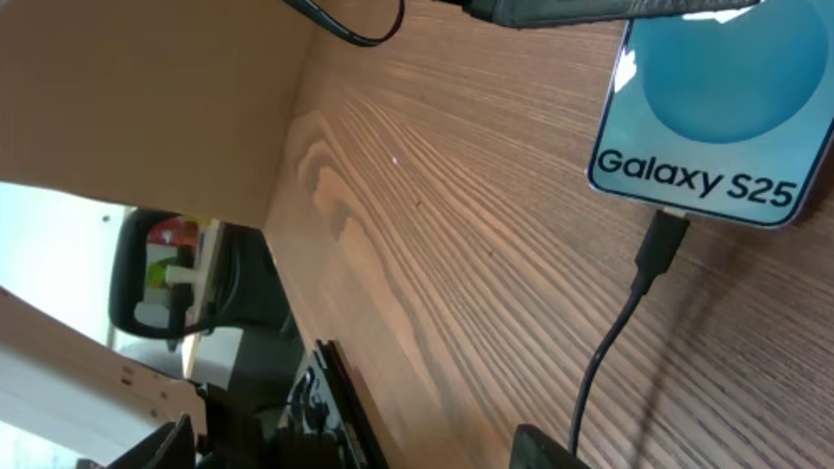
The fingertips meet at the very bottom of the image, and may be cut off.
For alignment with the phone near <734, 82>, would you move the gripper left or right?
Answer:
right
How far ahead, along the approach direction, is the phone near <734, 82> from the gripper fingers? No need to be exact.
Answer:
approximately 0.13 m
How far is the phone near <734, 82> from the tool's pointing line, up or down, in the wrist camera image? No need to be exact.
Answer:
up: 0.05 m
